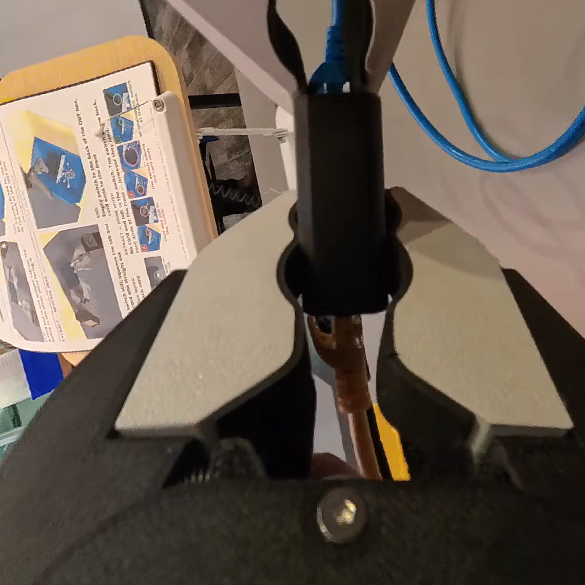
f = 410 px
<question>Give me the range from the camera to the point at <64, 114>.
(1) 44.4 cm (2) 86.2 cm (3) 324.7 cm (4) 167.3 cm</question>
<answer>(1) 44.4 cm</answer>
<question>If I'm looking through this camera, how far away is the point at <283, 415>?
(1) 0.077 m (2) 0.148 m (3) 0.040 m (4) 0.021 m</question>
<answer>(1) 0.077 m</answer>
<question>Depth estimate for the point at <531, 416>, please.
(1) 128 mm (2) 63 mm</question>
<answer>(2) 63 mm</answer>
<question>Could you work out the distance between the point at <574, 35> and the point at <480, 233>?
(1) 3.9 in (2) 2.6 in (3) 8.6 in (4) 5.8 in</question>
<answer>(4) 5.8 in</answer>
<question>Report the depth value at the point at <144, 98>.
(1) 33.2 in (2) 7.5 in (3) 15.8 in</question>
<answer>(3) 15.8 in</answer>
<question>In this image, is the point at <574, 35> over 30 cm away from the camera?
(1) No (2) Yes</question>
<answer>(1) No</answer>
